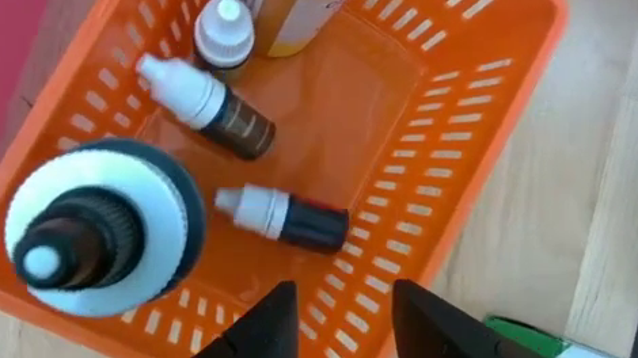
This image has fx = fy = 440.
Quick one: the orange basket or the small brown bottle located at x=204, y=103, which is farther out from the camera? Answer in a sentence.
Of the two, the small brown bottle located at x=204, y=103 and the orange basket, the farther is the orange basket.
Quick check: width of the small brown bottle located at x=204, y=103? Answer in a sentence.
For the small brown bottle located at x=204, y=103, the width is 18 millimetres.
Length of the small brown bottle located at x=204, y=103 (longest side)? Answer in a sentence.
A ruler laid along the small brown bottle located at x=204, y=103 would read about 51 millimetres.
